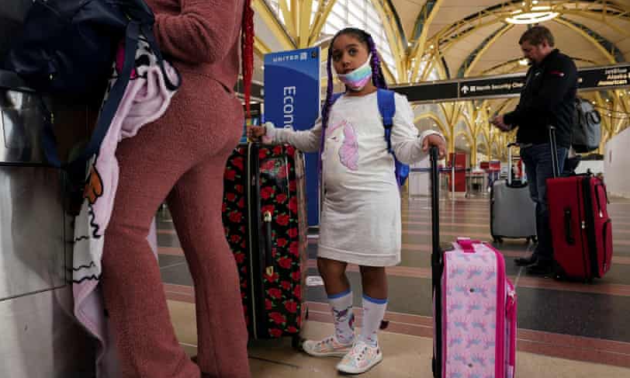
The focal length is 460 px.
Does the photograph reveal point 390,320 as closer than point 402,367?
No

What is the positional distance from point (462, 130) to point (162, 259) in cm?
3939

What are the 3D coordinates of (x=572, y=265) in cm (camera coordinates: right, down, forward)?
(173, 51, 311)

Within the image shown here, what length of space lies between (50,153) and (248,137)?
103 cm

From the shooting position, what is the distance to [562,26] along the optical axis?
84.2 ft

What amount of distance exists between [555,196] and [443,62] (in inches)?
1038

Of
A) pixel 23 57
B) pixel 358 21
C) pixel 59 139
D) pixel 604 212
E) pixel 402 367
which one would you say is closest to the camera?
pixel 23 57

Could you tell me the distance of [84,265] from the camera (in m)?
1.07

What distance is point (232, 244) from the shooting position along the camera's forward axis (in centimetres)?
175

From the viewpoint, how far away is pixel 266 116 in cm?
491

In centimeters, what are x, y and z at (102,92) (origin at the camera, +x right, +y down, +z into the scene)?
(-53, -24, 113)

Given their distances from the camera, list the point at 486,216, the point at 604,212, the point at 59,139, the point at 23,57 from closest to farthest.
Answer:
the point at 23,57 → the point at 59,139 → the point at 604,212 → the point at 486,216

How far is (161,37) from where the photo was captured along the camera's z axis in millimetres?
1124

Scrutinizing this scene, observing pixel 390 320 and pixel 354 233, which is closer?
pixel 354 233

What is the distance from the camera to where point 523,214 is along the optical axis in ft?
15.9

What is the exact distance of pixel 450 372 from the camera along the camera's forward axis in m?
1.33

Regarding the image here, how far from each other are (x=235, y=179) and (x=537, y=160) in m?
2.47

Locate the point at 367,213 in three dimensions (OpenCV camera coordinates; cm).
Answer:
(19, 9, 170)

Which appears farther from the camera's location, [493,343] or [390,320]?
[390,320]

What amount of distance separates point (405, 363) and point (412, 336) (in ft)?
1.04

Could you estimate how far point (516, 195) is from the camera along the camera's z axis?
15.9 ft

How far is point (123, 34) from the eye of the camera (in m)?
1.03

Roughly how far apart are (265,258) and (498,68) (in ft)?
109
